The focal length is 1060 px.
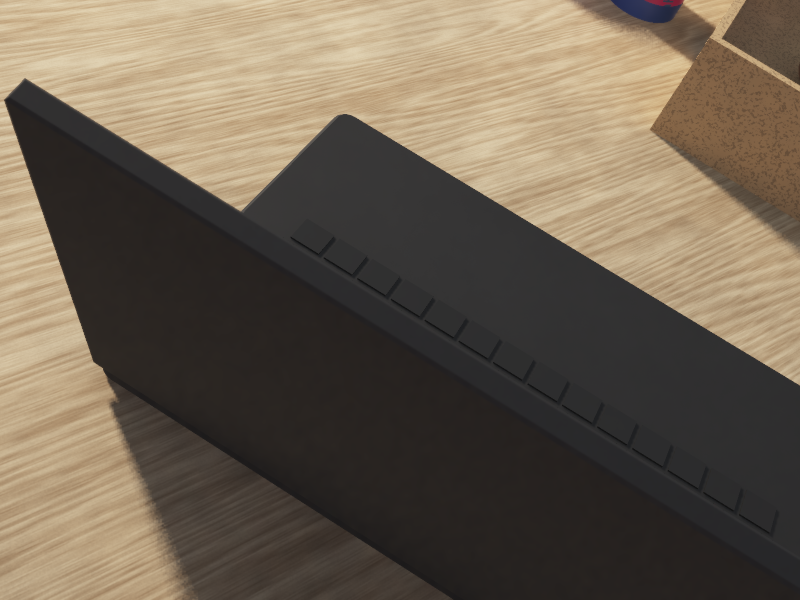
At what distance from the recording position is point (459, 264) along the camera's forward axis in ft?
1.762

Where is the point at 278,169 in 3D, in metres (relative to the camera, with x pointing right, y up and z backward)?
(-0.064, 0.068, -0.556)

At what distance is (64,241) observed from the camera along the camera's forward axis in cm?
32.9

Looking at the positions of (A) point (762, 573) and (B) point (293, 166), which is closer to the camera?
(A) point (762, 573)

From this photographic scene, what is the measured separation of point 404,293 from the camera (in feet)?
1.679

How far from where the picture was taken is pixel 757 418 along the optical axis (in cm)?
53.5

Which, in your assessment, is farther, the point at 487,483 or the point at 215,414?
the point at 215,414

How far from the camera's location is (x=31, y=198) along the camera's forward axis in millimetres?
494

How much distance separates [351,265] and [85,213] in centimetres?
22.4

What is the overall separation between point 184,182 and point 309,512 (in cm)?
21.2

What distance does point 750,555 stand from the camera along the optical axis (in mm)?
245

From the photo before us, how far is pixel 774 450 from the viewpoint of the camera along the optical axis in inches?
20.65

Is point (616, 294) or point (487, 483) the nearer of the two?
point (487, 483)

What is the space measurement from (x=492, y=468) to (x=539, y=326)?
24.7cm

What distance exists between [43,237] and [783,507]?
36.6cm

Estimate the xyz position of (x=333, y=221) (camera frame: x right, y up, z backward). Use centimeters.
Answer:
(-3.3, 3.9, -52.8)

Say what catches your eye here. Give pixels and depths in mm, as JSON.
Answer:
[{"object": "laptop", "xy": [412, 395], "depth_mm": 275}]

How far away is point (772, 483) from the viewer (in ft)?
1.675
